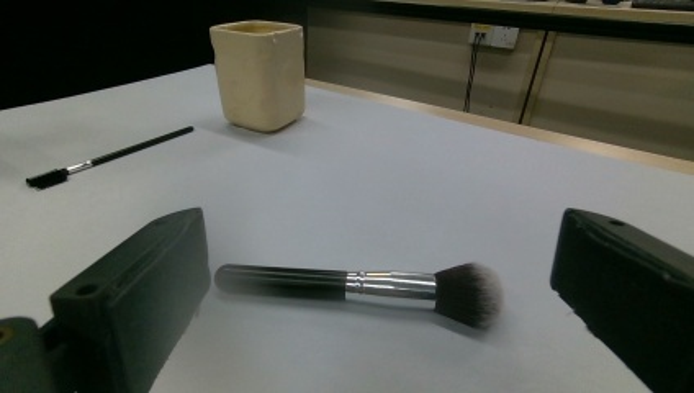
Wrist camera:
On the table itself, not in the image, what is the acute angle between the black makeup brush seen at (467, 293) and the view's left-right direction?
9°
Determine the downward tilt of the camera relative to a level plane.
33°
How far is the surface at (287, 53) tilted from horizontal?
89°
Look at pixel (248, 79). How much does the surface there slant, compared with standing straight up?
1°
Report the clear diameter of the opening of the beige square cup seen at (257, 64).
8.2 centimetres
